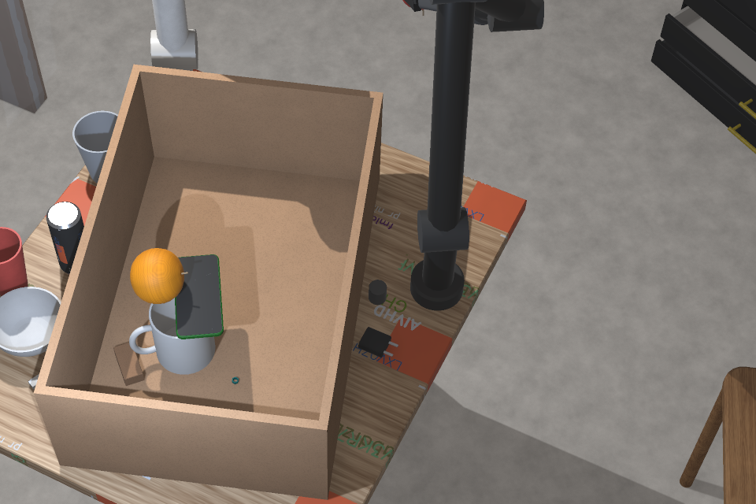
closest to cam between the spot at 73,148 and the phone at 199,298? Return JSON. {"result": "phone at 199,298"}
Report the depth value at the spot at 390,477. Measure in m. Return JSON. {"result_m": 3.05}
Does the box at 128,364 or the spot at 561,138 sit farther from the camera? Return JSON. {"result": "spot at 561,138"}
